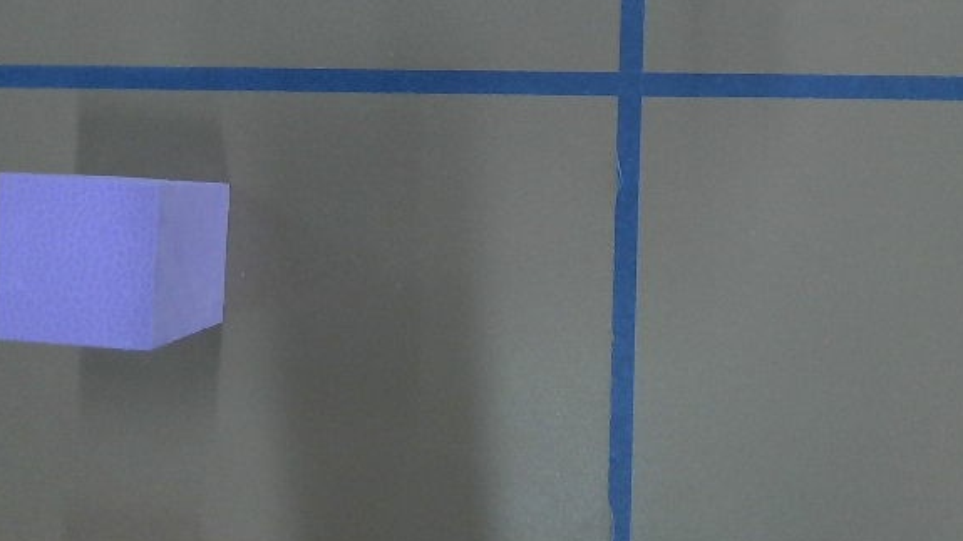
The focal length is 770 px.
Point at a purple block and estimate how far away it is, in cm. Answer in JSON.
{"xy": [109, 260], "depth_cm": 27.7}
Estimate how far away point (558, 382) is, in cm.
33.5
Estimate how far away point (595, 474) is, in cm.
33.6
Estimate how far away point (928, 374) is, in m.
0.329
